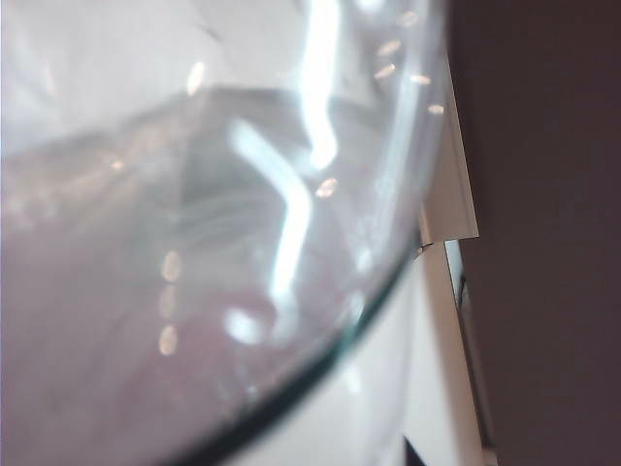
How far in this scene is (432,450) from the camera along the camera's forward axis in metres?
0.440

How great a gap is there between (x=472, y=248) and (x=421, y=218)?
7.9cm

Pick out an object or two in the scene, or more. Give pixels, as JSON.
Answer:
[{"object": "bottle", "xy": [175, 244]}]

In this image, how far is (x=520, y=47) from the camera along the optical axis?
0.462 meters

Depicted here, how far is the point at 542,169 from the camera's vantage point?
467 mm

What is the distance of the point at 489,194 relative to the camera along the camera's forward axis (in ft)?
1.657

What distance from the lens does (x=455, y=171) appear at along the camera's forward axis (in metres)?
0.498

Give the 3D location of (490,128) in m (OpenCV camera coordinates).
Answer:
(0.193, -0.114, 0.491)

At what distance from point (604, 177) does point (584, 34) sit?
138mm

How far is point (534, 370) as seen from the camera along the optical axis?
20.38 inches

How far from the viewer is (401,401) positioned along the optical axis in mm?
393

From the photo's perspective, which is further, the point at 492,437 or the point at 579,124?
the point at 492,437

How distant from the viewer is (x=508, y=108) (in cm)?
47.7

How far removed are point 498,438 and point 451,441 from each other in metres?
0.108

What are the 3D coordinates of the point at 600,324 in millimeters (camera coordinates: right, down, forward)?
(294, 96, 458)

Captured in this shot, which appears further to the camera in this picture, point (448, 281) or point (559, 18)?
point (448, 281)

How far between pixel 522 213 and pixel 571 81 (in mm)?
140
